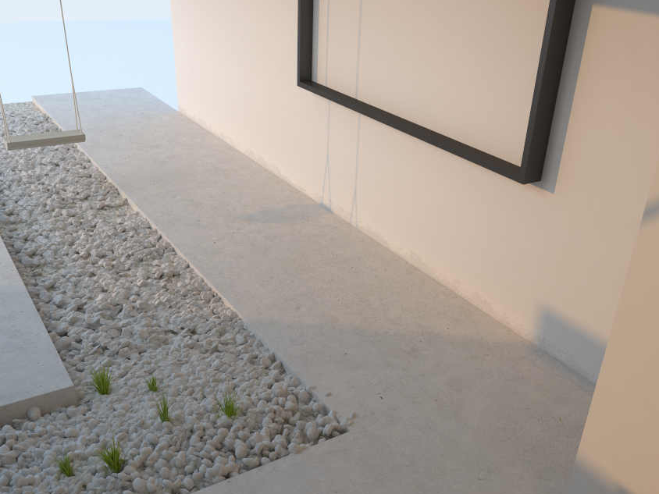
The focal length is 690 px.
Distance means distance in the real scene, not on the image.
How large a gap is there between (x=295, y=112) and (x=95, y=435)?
2763 millimetres

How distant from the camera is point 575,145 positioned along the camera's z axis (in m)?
2.76

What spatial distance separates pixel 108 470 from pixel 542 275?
1.95 m

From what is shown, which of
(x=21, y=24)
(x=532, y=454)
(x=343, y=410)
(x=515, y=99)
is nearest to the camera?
(x=532, y=454)

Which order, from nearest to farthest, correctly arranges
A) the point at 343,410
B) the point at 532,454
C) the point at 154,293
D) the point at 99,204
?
1. the point at 532,454
2. the point at 343,410
3. the point at 154,293
4. the point at 99,204

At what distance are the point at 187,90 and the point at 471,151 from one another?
150 inches

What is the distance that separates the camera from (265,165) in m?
5.27

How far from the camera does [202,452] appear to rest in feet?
7.92

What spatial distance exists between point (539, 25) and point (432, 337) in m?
1.41

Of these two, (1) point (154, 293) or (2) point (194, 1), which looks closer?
(1) point (154, 293)

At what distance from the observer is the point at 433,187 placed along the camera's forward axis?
3.59m

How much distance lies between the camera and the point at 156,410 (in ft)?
8.72

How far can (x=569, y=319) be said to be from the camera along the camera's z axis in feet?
9.68

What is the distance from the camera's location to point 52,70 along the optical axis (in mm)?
11207

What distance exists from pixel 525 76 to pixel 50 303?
244 centimetres

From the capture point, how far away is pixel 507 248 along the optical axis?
3200 mm

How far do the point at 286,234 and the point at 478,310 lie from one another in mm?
1321

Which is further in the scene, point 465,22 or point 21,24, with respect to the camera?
point 21,24

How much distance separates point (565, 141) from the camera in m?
2.80

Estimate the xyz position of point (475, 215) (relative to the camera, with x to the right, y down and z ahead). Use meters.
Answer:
(0.71, -0.15, 3.35)

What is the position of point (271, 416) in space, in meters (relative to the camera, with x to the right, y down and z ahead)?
(-0.22, 0.65, 2.62)

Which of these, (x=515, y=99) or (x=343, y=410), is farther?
(x=515, y=99)

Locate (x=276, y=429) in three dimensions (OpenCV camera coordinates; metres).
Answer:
(-0.20, 0.70, 2.60)
